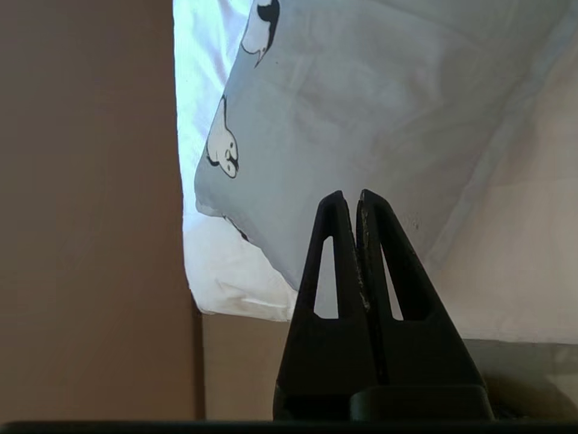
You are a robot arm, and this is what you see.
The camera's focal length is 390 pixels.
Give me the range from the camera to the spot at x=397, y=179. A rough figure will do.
28 cm
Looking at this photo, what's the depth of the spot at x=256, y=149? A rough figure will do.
35 cm
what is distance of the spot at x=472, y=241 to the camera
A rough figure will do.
36 cm
